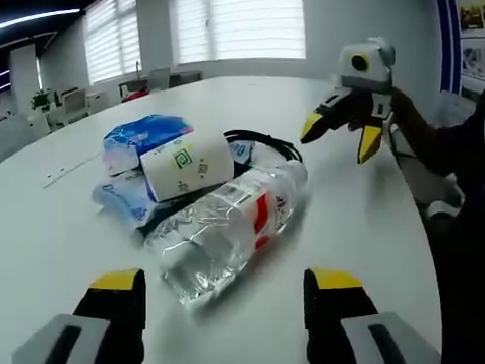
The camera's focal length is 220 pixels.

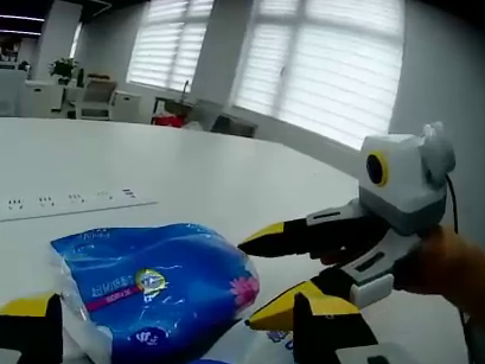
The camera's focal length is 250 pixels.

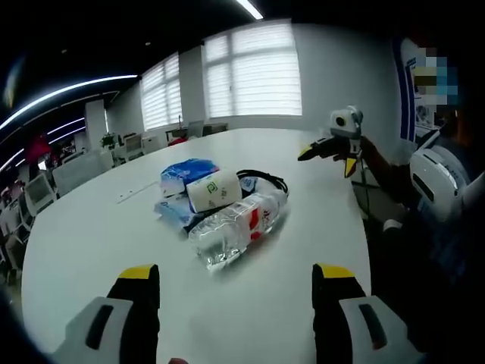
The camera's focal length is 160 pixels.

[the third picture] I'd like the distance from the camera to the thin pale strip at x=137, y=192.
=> About 41.9 cm.
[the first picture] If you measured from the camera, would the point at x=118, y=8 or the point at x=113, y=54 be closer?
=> The point at x=118, y=8.
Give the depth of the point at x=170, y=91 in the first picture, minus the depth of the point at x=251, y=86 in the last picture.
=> -105.2 cm.
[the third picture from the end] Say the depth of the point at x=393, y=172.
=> About 28.9 cm.
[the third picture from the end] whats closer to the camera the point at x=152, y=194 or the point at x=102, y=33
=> The point at x=152, y=194.
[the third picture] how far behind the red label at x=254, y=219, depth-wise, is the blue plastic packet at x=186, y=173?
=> About 15.0 cm.
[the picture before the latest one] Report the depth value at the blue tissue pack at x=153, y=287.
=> About 13.2 cm.
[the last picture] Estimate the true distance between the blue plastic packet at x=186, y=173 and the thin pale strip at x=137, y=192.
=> About 20.4 cm.
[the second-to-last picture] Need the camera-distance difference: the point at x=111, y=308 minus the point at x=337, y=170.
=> About -135.6 cm.
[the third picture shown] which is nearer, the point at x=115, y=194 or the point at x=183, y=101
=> The point at x=115, y=194.
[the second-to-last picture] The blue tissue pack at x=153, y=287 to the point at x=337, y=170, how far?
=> About 147.7 cm.
